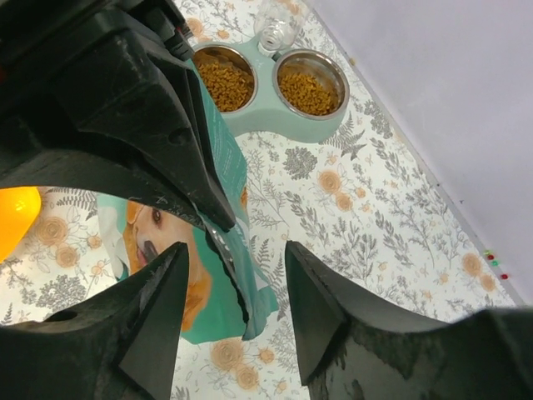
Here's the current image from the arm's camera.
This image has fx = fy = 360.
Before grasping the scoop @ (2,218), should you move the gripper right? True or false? false
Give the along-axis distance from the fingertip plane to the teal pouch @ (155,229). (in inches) Roughly 2.6 inches ahead of the tips.
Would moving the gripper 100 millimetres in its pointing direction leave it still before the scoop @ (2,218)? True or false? true
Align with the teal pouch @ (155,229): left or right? Left for the teal pouch @ (155,229).
